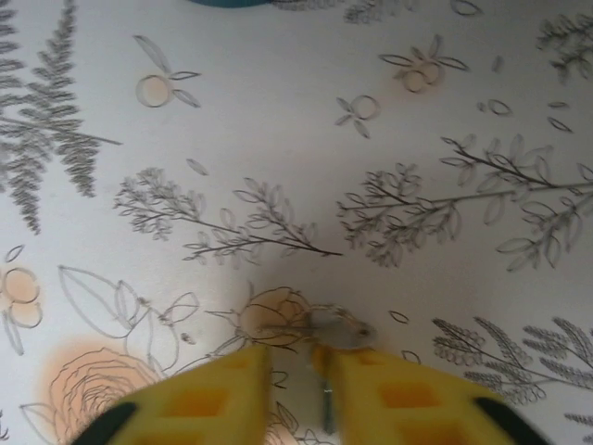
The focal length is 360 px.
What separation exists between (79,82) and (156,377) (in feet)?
0.267

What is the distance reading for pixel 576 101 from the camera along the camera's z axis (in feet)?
0.267

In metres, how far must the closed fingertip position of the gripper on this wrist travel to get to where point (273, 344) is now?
0.009

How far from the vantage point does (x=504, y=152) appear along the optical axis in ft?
0.276

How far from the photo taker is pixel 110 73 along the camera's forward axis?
0.090 meters

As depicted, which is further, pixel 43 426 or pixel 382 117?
pixel 43 426

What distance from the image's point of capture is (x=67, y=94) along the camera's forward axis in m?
0.092

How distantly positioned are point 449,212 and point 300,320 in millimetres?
46

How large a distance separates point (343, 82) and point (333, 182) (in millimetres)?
24

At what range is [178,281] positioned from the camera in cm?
9.6

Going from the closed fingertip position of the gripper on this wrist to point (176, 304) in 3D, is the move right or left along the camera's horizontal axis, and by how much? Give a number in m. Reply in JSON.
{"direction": "left", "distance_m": 0.034}

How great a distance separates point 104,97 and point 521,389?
130 mm

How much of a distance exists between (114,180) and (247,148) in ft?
0.120

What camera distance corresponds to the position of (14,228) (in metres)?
0.098

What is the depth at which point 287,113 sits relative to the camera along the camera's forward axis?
0.287 feet

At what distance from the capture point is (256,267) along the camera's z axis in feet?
0.307

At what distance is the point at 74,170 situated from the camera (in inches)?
3.72

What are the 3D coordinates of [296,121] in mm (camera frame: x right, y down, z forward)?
(-1, -24, 88)

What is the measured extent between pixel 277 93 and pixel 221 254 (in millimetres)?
43

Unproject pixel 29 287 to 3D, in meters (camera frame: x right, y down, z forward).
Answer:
(-0.076, 0.018, 0.100)

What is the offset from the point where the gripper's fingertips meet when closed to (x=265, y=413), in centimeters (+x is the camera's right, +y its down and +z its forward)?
(-1.0, 1.4, 0.0)

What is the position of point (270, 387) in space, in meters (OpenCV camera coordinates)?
(-0.008, 0.045, 0.098)

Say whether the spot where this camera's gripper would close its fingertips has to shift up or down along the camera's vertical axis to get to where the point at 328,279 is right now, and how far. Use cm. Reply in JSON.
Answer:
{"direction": "up", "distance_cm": 2.1}
